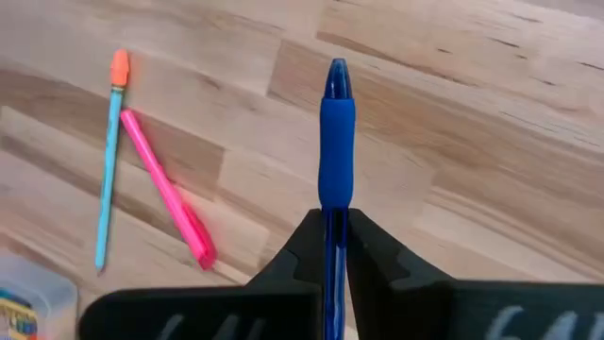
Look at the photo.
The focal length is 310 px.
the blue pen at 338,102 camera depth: 86 millimetres.
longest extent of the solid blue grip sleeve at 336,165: 32 millimetres.
